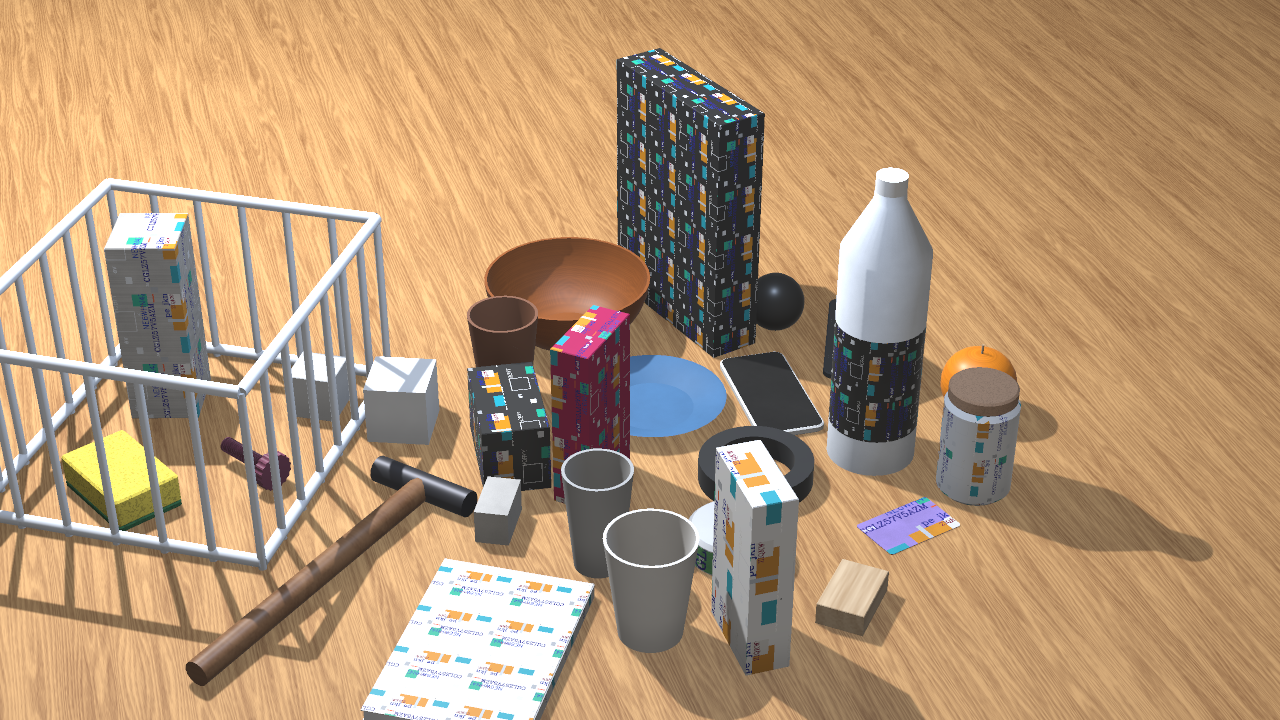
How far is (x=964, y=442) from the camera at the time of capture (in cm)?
186.6

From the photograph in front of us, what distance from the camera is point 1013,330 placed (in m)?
2.180

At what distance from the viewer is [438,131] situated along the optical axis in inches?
102.21

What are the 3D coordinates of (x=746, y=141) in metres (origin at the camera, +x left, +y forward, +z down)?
(-0.109, 2.009, -0.223)

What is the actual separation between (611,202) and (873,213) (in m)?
0.657

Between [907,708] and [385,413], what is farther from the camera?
[385,413]

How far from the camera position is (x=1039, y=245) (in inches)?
92.21

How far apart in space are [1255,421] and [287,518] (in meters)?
0.988

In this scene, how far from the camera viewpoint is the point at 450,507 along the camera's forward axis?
1.881m

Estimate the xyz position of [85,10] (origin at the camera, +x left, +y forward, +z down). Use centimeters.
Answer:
(82.8, 293.7, -52.2)

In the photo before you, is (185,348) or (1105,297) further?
(1105,297)

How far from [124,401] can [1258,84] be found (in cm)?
160.8

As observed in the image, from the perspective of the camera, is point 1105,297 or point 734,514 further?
point 1105,297

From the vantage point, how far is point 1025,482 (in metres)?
1.940

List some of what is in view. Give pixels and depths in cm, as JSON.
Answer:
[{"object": "phone", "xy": [771, 393], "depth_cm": 205.7}, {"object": "block", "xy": [401, 400], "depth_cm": 196.4}]

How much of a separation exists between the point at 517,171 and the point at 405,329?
39.6cm

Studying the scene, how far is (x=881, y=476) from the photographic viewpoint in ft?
6.389

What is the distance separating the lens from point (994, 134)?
259.4 cm
